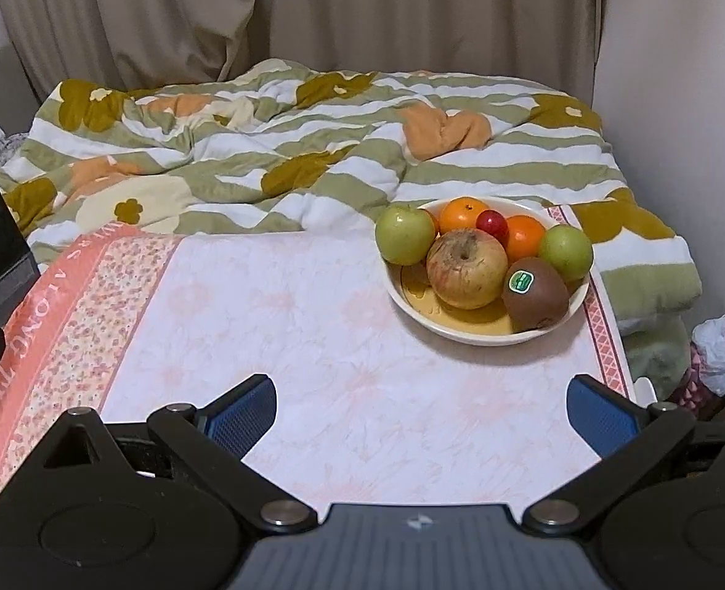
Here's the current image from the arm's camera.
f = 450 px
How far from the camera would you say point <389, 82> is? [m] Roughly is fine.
Approx. 1.21 metres

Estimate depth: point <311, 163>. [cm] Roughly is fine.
Approx. 91 centimetres

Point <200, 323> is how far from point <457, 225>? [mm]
Approx. 273 millimetres

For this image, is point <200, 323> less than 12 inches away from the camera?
No

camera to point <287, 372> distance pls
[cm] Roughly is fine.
Approx. 39 centimetres

